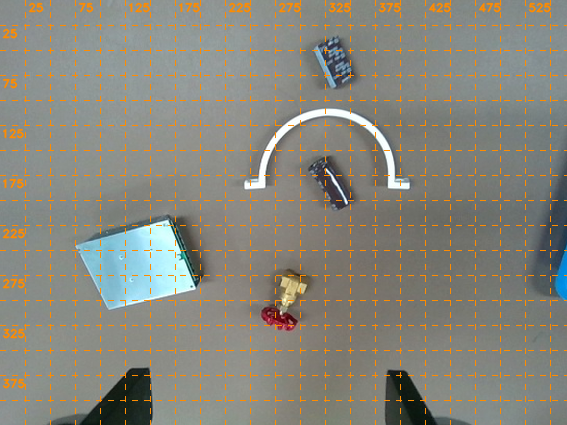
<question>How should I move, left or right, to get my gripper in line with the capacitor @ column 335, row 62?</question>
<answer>right</answer>
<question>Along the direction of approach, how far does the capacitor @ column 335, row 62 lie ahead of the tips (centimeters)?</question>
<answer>approximately 28.2 centimetres</answer>
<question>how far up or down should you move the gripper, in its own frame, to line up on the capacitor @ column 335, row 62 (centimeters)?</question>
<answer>23.0 centimetres up</answer>
